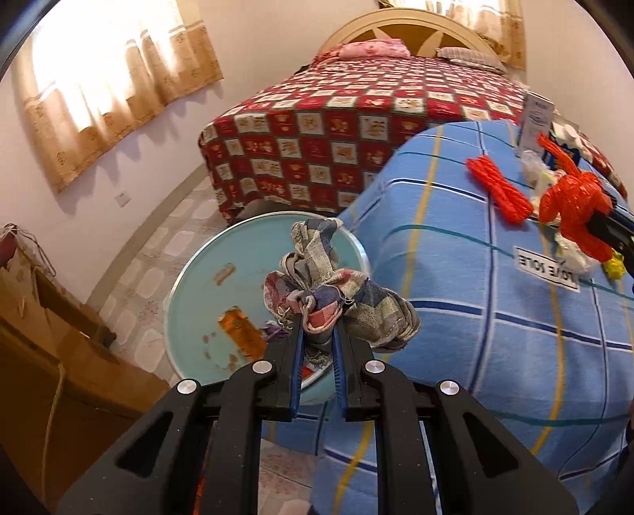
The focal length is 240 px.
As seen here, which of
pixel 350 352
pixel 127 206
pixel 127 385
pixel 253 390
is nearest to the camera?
pixel 253 390

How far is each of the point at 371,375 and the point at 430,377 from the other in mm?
123

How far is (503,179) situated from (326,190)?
699 millimetres

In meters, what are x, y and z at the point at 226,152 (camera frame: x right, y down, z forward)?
(-0.372, -0.442, 0.885)

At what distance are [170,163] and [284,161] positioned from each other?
3.890 feet

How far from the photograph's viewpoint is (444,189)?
25.2 centimetres

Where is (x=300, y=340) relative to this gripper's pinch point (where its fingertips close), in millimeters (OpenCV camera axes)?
(-7, -3, -38)

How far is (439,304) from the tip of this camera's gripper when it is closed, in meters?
0.105

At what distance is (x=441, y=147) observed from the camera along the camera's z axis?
0.317m

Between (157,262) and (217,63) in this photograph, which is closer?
(157,262)

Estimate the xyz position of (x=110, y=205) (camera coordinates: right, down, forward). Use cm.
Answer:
(-128.4, -34.3, 108.2)

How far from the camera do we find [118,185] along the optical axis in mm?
1104

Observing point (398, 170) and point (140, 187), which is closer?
point (398, 170)

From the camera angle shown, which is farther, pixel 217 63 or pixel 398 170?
pixel 217 63

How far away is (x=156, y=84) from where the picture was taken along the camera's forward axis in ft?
3.301

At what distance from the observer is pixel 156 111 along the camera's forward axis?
109.5 cm

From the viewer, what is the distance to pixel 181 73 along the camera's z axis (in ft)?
3.822

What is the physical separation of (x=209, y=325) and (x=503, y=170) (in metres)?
0.478

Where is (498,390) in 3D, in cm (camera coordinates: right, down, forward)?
(13.1, 9.4, 12.1)

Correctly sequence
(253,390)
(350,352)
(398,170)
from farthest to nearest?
(398,170)
(350,352)
(253,390)

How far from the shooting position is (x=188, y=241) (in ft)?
4.203

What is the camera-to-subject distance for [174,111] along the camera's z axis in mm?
1313

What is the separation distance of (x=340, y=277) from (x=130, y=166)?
170.1 cm

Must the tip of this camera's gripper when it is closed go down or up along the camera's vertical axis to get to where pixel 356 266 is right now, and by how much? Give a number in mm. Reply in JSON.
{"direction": "up", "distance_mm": 30}

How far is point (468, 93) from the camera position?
54.6cm

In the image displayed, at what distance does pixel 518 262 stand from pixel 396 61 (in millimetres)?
1874

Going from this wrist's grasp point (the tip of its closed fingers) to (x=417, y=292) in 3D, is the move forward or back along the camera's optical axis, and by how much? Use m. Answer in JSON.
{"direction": "forward", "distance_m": 0.061}
